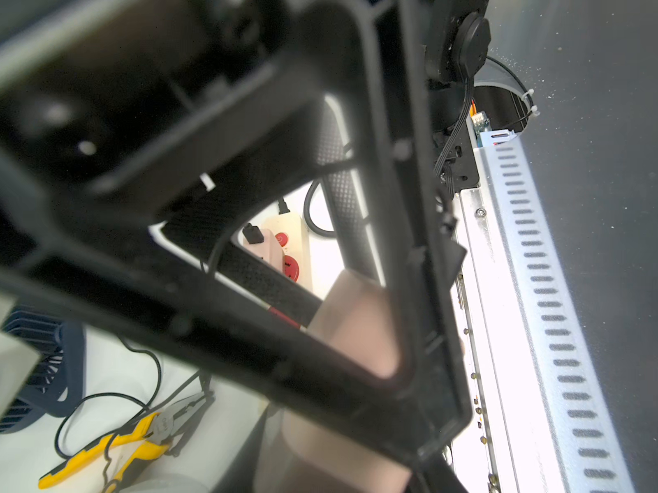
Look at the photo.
Does reaching the power strip seen at column 301, row 247 mean moving the hand left or right?
Answer:
Left
Compute the distance along the gripper's forward axis from the finger tips to the power strip seen at column 301, row 247. No need to be exact.
Answer:
8 inches
